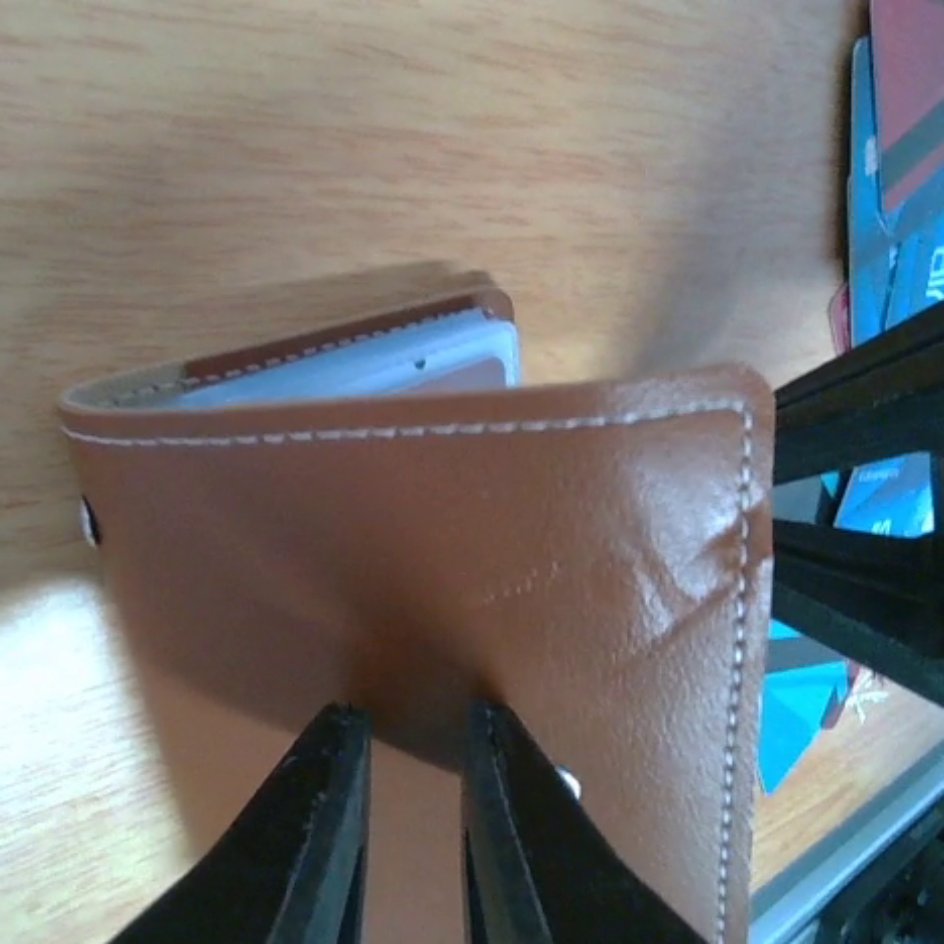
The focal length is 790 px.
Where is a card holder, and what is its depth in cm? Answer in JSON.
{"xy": [545, 549], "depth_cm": 8.5}
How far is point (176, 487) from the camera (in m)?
0.095
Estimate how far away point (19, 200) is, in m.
0.090
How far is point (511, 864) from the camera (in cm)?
6.3
